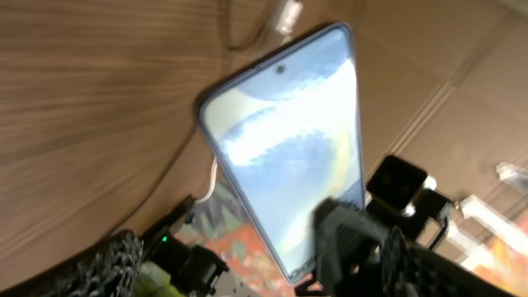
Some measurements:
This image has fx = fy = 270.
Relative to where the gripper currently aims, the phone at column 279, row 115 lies 0.3 inches to the right and 1.3 inches up.
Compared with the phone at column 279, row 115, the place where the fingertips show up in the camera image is lower.
